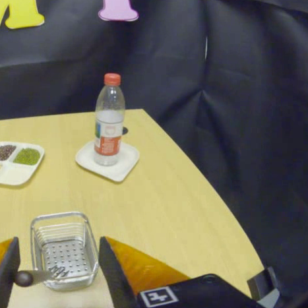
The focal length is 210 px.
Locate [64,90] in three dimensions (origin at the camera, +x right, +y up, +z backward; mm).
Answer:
(-344, 299, -762)

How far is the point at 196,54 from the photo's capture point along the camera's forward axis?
0.864 metres

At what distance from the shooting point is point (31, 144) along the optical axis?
19.64 inches

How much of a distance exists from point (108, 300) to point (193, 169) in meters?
0.390

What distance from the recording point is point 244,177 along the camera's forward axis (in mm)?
865

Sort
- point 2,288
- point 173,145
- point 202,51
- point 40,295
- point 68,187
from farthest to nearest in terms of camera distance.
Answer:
point 202,51 > point 173,145 > point 68,187 > point 40,295 > point 2,288

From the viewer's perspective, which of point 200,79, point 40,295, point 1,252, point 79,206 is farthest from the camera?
point 200,79

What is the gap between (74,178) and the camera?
0.425 metres

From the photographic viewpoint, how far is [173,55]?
0.863 meters

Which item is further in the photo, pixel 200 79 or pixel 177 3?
pixel 200 79

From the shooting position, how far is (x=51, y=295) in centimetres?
20.7

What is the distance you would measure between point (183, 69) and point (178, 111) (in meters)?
0.233

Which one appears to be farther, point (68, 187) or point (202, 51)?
point (202, 51)

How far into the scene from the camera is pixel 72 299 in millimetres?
214

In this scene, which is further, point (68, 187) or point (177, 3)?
point (177, 3)

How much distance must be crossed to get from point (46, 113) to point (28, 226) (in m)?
0.636

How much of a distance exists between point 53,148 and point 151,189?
0.281 metres

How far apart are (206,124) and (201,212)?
26.52 inches

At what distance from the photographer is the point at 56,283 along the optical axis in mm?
194

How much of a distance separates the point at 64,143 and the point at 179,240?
1.318 feet

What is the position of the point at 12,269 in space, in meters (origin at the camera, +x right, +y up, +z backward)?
(-0.076, -0.085, -0.090)

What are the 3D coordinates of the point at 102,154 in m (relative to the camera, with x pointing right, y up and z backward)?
(-0.111, 0.000, -0.451)

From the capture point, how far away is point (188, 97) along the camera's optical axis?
0.995m
